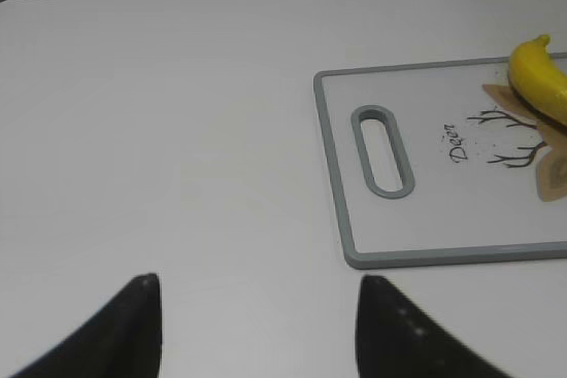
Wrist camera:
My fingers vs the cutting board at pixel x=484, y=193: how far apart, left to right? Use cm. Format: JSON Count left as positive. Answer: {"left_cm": -18}
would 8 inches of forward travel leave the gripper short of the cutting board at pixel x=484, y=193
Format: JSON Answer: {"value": true}
